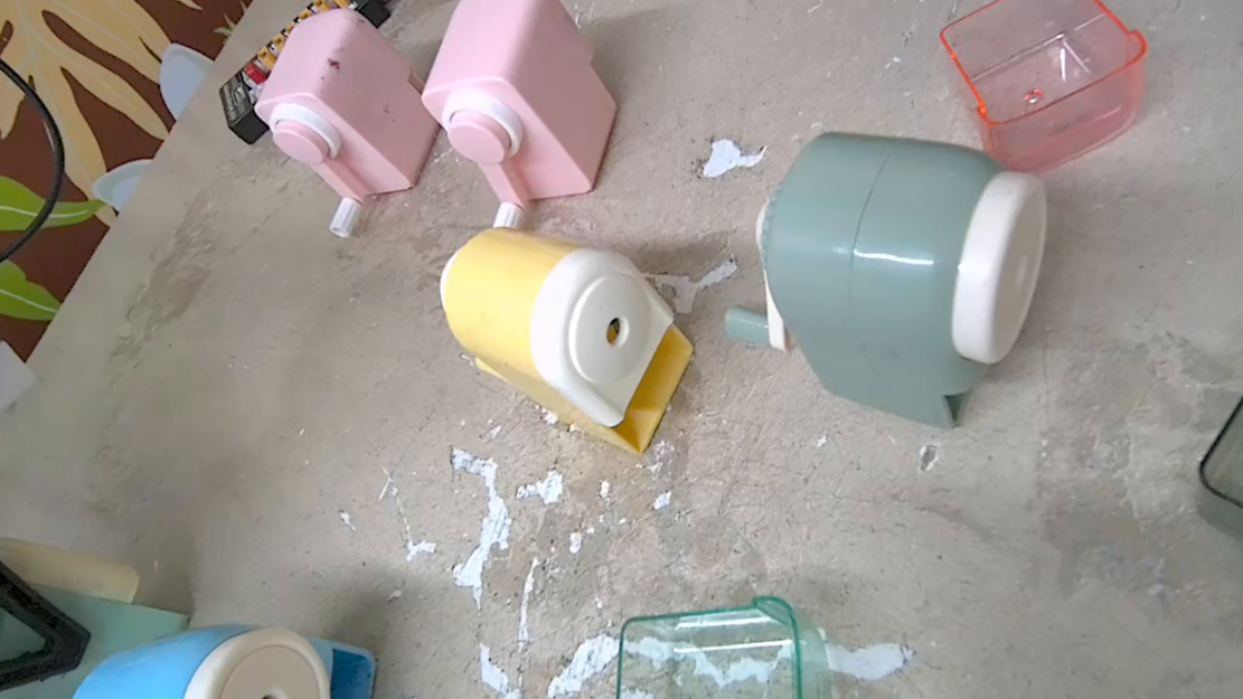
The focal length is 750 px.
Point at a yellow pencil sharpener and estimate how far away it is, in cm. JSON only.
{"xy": [561, 319], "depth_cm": 23.6}
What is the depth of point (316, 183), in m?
0.51
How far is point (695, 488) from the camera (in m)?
0.29
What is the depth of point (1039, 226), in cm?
21.0
